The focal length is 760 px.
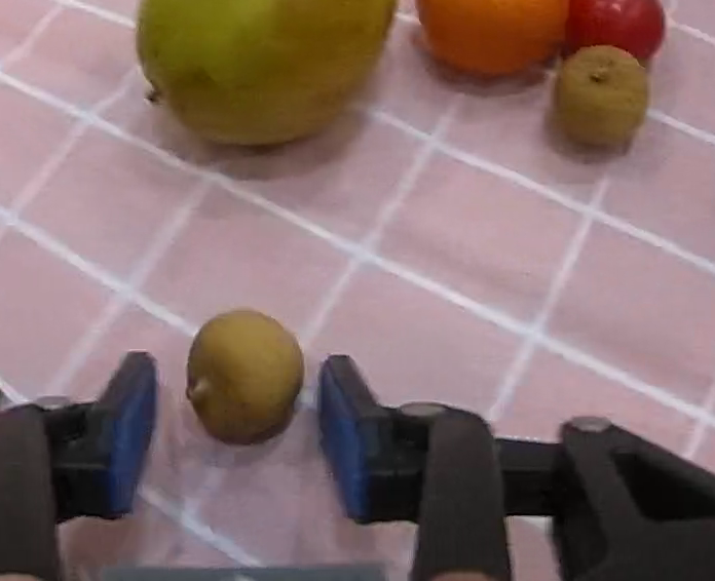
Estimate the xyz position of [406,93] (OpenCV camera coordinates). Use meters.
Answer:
(0.014, -0.054, 0.209)

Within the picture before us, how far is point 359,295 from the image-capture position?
18.4 centimetres

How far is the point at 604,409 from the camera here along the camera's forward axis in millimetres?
167

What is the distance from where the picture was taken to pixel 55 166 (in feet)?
0.677

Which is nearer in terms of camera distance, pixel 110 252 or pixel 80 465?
pixel 80 465

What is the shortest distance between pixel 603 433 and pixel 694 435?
3.19 inches

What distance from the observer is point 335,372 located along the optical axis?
0.429 feet

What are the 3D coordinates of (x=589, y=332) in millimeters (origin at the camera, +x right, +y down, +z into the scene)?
(55, 11, 176)

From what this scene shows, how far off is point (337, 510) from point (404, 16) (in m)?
0.144

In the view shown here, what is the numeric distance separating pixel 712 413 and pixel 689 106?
0.089 meters

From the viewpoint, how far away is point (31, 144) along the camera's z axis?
0.211 m

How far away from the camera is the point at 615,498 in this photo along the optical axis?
82 mm

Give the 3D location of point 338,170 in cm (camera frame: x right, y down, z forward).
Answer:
(-0.5, -3.1, 20.0)

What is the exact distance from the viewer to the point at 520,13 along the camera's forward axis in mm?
185

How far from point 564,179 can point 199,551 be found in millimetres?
127

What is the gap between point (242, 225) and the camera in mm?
194

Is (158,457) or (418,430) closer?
(418,430)

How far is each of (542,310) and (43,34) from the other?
18.1 cm

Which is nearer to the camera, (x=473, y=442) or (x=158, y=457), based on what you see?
(x=473, y=442)

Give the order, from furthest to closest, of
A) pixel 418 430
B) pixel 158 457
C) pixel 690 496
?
pixel 158 457 > pixel 418 430 > pixel 690 496

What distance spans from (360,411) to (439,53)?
0.124 meters

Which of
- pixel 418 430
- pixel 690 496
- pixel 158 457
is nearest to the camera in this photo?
pixel 690 496

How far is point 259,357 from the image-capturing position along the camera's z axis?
0.142 metres
